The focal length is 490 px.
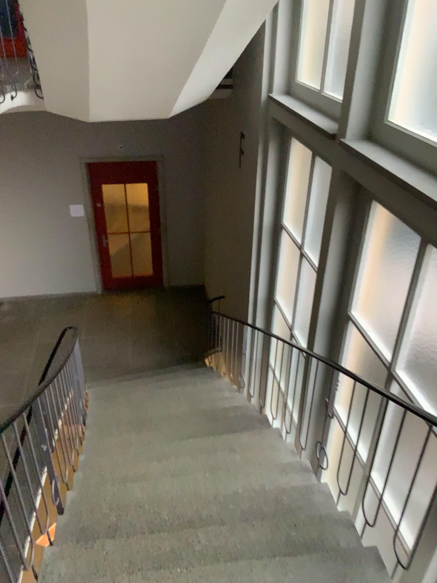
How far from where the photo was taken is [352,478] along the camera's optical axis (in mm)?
2801

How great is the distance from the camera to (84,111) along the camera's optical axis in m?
4.36

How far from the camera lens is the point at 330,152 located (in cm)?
314

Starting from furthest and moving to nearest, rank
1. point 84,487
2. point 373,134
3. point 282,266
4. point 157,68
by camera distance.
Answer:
1. point 282,266
2. point 157,68
3. point 84,487
4. point 373,134

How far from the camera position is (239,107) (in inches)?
192

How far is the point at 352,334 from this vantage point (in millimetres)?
3447

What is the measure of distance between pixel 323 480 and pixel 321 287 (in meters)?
1.26

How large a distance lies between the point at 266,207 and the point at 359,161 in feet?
6.86

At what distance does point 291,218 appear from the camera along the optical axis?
195 inches

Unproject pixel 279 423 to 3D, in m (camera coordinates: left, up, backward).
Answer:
(-0.53, -1.18, -4.17)

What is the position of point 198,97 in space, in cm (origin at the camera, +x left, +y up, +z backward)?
(17, 165, -433)

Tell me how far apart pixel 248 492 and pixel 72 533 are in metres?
1.06

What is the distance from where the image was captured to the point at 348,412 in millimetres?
3168

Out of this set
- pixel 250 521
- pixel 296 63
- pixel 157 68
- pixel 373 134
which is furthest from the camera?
pixel 296 63

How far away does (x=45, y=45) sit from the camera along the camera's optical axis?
320 cm

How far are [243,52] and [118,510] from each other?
373 cm

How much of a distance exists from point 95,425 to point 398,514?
9.63ft

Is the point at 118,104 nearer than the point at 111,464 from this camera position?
No

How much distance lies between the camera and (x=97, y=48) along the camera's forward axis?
3152 millimetres

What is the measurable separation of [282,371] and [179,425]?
107 cm

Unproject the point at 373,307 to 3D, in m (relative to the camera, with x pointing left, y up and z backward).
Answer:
(-1.04, -0.15, -3.27)

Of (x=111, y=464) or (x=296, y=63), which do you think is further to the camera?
(x=296, y=63)

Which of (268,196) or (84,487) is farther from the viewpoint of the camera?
(268,196)
